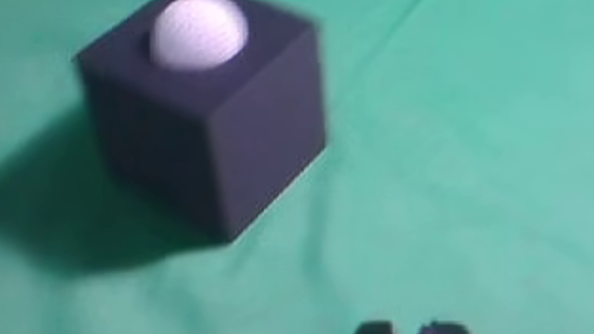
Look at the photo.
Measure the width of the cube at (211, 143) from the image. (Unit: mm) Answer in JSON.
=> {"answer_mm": 121}
